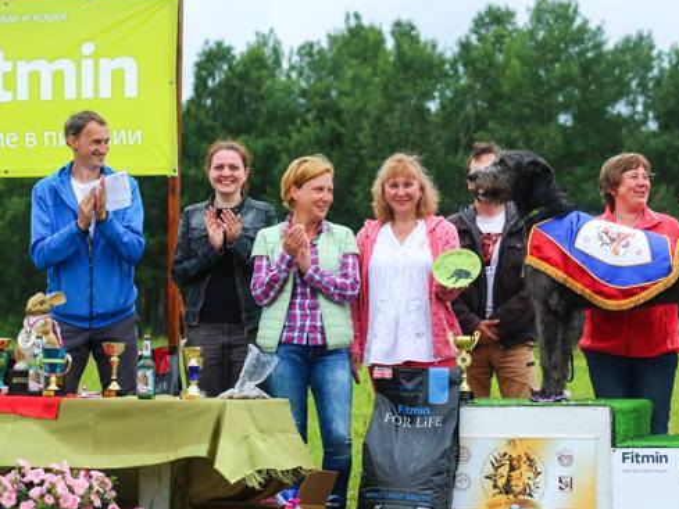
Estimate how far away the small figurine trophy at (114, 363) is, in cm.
1045.3
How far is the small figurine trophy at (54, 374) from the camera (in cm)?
1030.5
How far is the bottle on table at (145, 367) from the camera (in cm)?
1034.4
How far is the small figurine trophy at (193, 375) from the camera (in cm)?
1026.6
